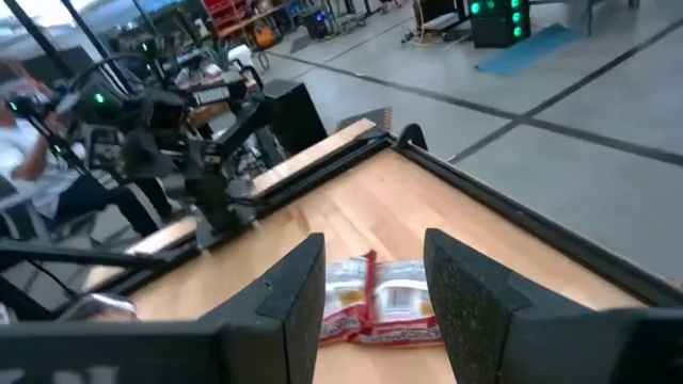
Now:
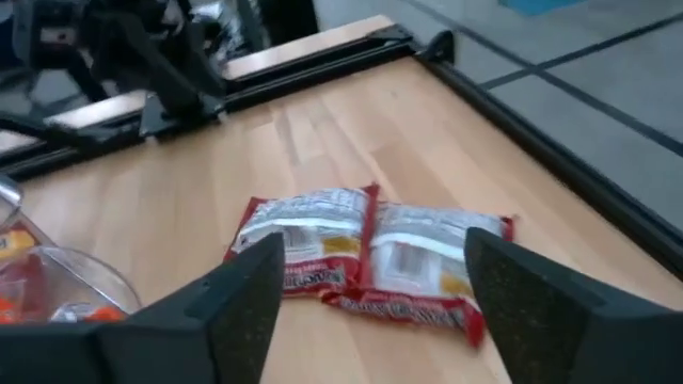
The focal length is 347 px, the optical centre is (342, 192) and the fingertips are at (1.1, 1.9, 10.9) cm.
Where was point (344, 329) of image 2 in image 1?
[366, 359]
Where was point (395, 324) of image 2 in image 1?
[401, 348]
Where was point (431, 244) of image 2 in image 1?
[413, 283]
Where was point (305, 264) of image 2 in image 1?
[332, 316]
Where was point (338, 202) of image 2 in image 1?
[347, 268]
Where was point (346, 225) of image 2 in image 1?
[354, 283]
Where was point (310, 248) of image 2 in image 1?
[333, 304]
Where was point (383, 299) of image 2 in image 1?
[387, 329]
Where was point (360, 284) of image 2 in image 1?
[368, 321]
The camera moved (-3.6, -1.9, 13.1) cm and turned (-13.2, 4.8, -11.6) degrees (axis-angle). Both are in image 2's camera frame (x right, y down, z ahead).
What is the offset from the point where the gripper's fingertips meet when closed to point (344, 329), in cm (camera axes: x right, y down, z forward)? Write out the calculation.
Match in image 1: (366, 359)
Lens distortion: small
With the camera's turn undone = (366, 359) rotated by (13.2, -4.8, 11.6) degrees = (312, 268)
Disparity in y = 268 − 329 = -61 px
Pixels from centre = 268 − 192 = 76 px
Depth = (focal length × move down − pixels from centre × move ahead) ÷ disparity = (347 × (-1.9) − 76 × 13.1) ÷ (-61) = (-659.3 − 995.6) ÷ (-61) = -1654.9 ÷ (-61) = 27.1 cm
Right of the camera = (x − centre x) × depth ÷ focal length = (344 − 342) × 27.1 ÷ 347 = 0.2 cm
Down from the camera = (y − centre y) × depth ÷ focal length = (329 − 192) × 27.1 ÷ 347 = 10.7 cm
Offset = (right, down, depth) − fingertips = (0.2, 10.7, 27.1) − (1.1, 1.9, 10.9) = (-0.9, 8.8, 16.2) cm
Is that point where the fingertips would close? no
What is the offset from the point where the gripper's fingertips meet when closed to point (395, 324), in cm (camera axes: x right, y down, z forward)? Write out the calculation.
Match in image 1: (401, 348)
Lens distortion: small
With the camera's turn undone = (401, 348) rotated by (13.2, -4.8, 11.6) degrees = (346, 264)
Disparity in y = 264 − 324 = -60 px
Pixels from centre = 264 − 192 = 72 px
Depth = (focal length × move down − pixels from centre × move ahead) ÷ disparity = (347 × (-1.9) − 72 × 13.1) ÷ (-60) = (-659.3 − 943.2) ÷ (-60) = -1602.5 ÷ (-60) = 26.7 cm
Right of the camera = (x − centre x) × depth ÷ focal length = (395 − 342) × 26.7 ÷ 347 = 4.1 cm
Down from the camera = (y − centre y) × depth ÷ focal length = (324 − 192) × 26.7 ÷ 347 = 10.2 cm
Offset = (right, down, depth) − fingertips = (4.1, 10.2, 26.7) − (1.1, 1.9, 10.9) = (3.0, 8.3, 15.8) cm
Is that point where the fingertips would close? no
